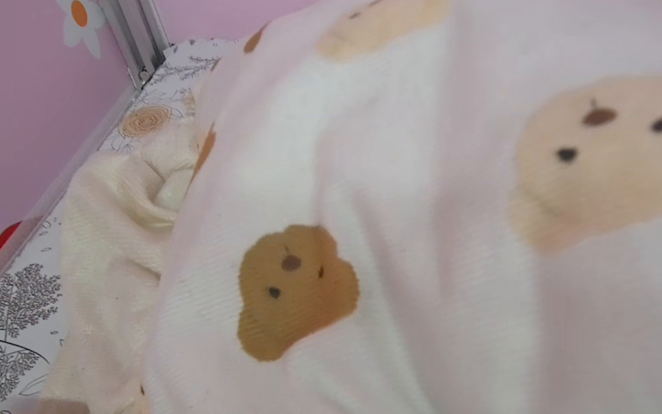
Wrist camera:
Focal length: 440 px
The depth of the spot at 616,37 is 101 millimeters.
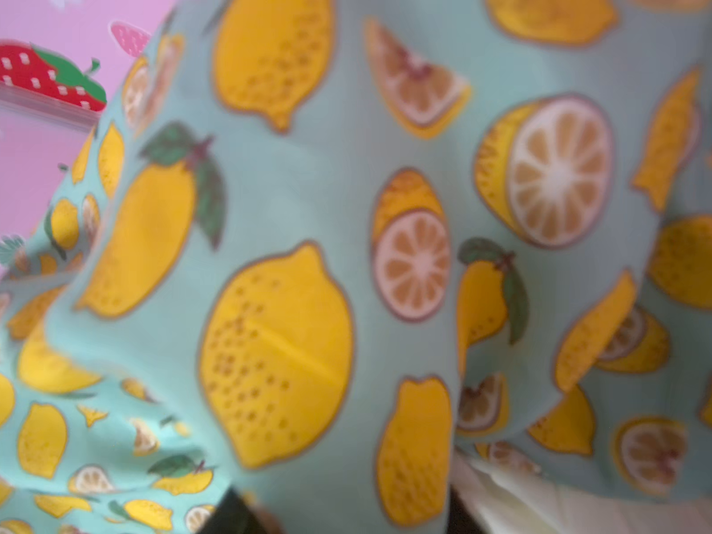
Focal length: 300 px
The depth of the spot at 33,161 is 560 millimeters.
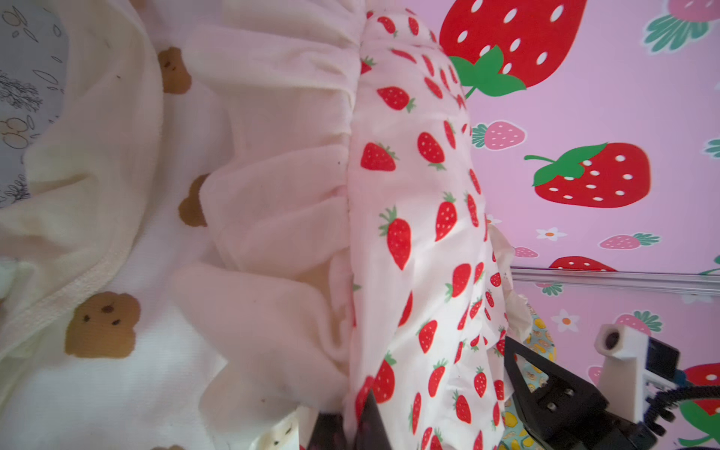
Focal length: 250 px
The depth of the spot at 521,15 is 316 millimeters.
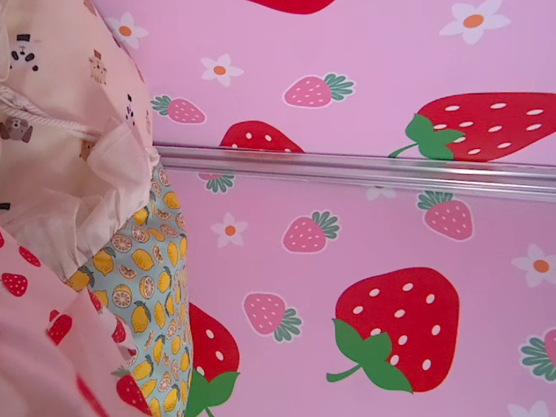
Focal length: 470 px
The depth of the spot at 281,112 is 775 millimeters.
